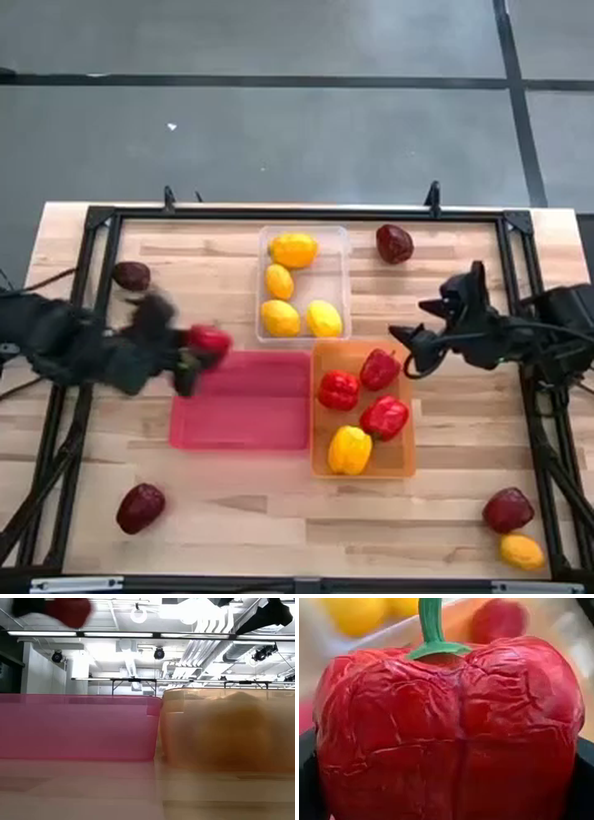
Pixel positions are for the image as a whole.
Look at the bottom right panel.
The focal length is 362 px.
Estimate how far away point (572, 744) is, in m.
0.076
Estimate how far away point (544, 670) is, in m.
0.078
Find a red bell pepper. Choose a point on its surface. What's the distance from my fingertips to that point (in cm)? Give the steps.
Where the fingertips would meet: pixel (437, 738), depth ≈ 11.0 cm
Red bell pepper: pixel (446, 755), depth ≈ 7.3 cm
Ahead = object depth - fingertip depth = 7.3 - 11.0 = -3.7 cm
Right of the fingertips ≈ -0.1 cm
Down from the fingertips ≈ -0.3 cm
Straight-line distance = √(ahead² + right² + down²) = √((-3.7)² + (-0.1)² + (-0.3)²) = 3.7 cm
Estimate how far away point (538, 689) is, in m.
0.076
